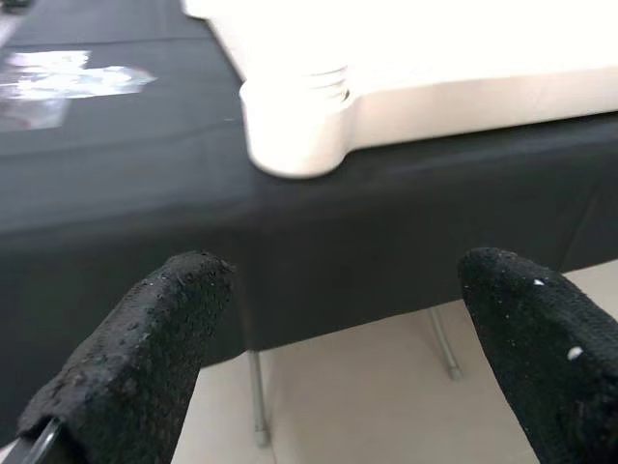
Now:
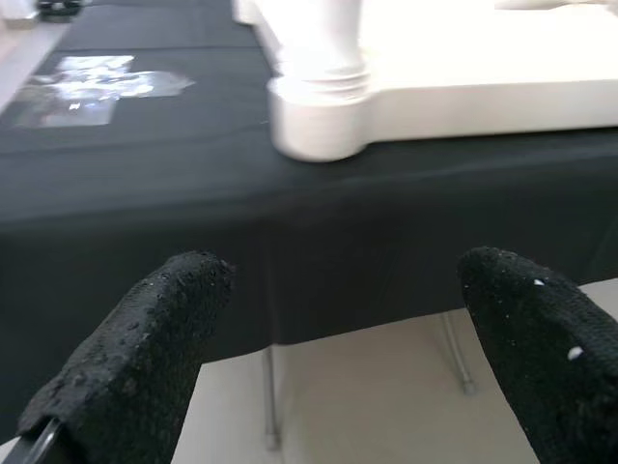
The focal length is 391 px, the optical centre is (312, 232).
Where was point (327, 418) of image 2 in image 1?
[317, 411]
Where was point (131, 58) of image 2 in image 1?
[86, 53]
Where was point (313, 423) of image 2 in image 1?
[303, 418]
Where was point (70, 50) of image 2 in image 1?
[20, 46]
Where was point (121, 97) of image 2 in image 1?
[77, 96]
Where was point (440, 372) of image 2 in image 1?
[427, 360]
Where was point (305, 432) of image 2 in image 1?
[295, 427]
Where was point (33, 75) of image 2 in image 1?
out of view
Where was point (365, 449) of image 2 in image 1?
[355, 440]
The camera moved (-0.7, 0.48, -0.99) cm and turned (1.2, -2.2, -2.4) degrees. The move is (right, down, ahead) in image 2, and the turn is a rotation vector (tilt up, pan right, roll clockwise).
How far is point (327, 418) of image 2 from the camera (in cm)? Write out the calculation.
Match in image 1: (317, 411)
Lens distortion: small
With the camera's turn undone = (317, 411) rotated by (-1.2, 2.2, 2.4) degrees = (324, 422)
Parallax in y = 422 − 418 = 4 px, too small to triangulate
Depth ≈ 82.5 cm
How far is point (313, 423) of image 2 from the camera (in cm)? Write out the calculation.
Match in image 1: (303, 418)
Lens distortion: small
With the camera's turn undone = (303, 418) rotated by (-1.2, 2.2, 2.4) degrees = (310, 428)
Parallax in y = 428 − 423 = 5 px, too small to triangulate
Depth ≈ 81.5 cm
